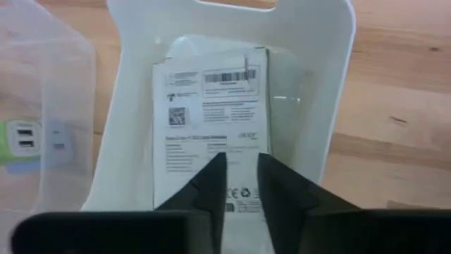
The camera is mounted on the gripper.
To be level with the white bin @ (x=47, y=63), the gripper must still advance 141 mm.
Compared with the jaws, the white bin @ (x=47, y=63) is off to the left.
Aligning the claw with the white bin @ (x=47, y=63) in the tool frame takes 190 mm to the left and 35 mm up.
